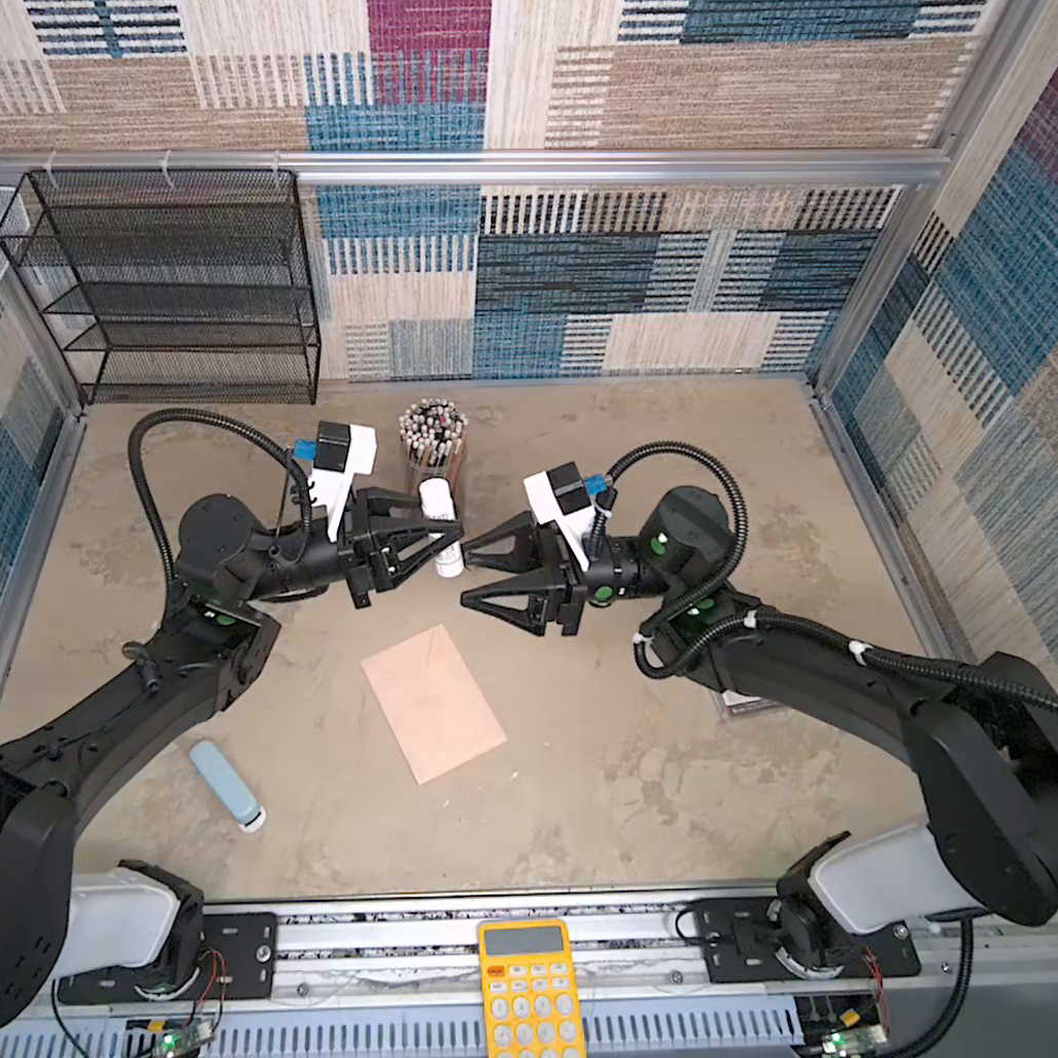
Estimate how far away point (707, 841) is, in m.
0.813
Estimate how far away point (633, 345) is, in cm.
122.6
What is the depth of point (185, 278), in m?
1.112
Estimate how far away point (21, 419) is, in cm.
112.7
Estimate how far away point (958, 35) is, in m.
0.868
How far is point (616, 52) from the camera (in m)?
0.871
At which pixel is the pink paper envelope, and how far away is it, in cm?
(428, 693), 91.3 cm
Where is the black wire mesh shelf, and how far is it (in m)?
(154, 286), 1.114 m
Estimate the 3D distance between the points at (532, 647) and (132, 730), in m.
0.465
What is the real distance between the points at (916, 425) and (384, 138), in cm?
79.0
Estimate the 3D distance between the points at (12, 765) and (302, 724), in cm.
47.7
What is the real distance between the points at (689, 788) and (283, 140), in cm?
87.7
